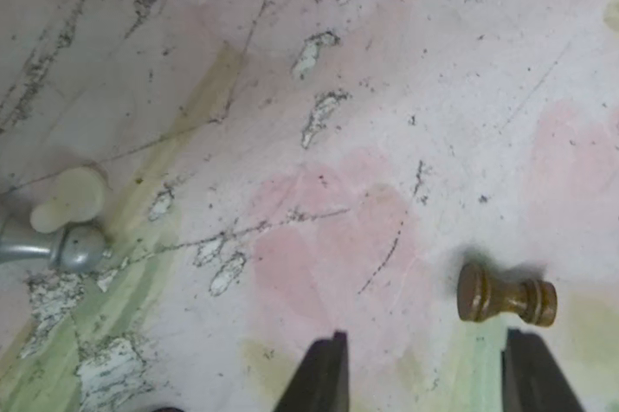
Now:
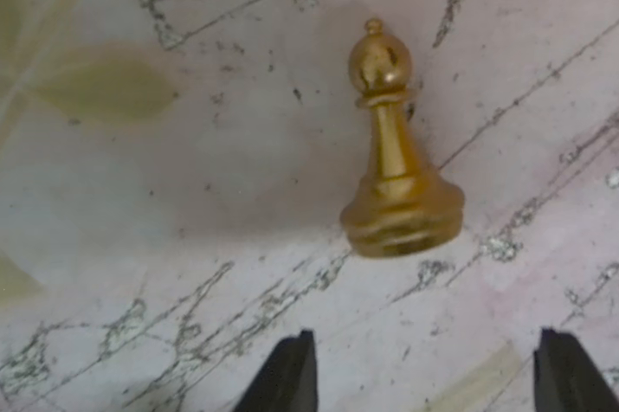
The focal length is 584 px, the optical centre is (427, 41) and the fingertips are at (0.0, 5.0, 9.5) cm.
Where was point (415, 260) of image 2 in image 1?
out of view
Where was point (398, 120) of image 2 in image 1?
out of view
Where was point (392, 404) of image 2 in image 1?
[156, 119]
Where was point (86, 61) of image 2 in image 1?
out of view
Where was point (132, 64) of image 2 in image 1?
out of view
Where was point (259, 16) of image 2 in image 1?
out of view
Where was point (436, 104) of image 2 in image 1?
out of view
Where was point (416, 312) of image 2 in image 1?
[146, 41]
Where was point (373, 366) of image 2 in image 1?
[129, 94]
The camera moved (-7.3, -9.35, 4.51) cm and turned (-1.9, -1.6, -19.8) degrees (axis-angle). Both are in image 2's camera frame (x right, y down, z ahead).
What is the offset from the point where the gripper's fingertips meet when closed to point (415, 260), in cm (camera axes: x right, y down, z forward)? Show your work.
Match in image 1: out of view, so can't triangulate
Depth ≈ 13.4 cm
Right of the camera ≈ -0.3 cm
Down from the camera ≈ 4.7 cm
Offset = (right, down, depth) − fingertips = (-0.3, 4.7, 13.4) − (0.0, 5.0, 9.5) = (-0.3, -0.3, 3.9) cm
If I closed now, would that point be between the fingertips? no
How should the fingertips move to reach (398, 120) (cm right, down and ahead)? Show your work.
Match in image 1: out of view, so can't triangulate
Depth ≈ 11.8 cm
Right of the camera = (x − centre x) × depth ÷ focal length = (398 − 427) × 11.8 ÷ 584 = -0.6 cm
Down from the camera = (y − centre y) × depth ÷ focal length = (120 − 41) × 11.8 ÷ 584 = 1.6 cm
Offset = (right, down, depth) − fingertips = (-0.6, 1.6, 11.8) − (0.0, 5.0, 9.5) = (-0.6, -3.4, 2.3) cm
If I closed now, would that point be between the fingertips? no
